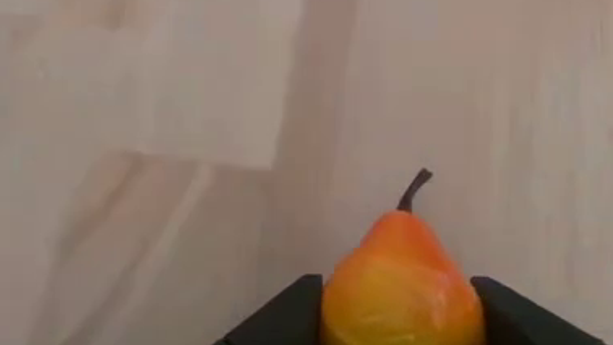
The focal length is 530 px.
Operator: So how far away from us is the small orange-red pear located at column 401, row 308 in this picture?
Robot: Roughly 8.8 cm.
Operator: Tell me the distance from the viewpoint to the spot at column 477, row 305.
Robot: The spot at column 477, row 305 sits about 9.2 cm away.
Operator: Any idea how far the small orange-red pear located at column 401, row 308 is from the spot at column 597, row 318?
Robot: About 5.9 cm apart.
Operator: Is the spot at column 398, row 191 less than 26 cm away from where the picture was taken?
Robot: Yep
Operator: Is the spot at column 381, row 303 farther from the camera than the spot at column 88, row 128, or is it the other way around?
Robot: It's the spot at column 88, row 128.
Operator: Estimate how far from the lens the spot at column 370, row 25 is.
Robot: Estimated at 14.5 cm.
